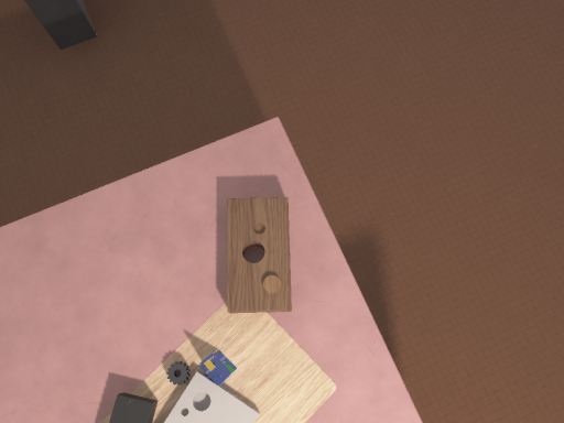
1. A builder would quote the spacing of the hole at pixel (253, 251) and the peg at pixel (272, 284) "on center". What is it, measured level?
Approx. 64 mm.
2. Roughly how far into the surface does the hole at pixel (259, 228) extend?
Approx. 8 mm.
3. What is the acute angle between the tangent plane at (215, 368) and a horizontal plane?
Approx. 59 deg.
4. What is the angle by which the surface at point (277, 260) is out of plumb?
Approx. 90 deg.
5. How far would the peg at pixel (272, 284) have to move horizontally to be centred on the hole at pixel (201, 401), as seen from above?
Approx. 218 mm.
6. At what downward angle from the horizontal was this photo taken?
Approx. 75 deg.
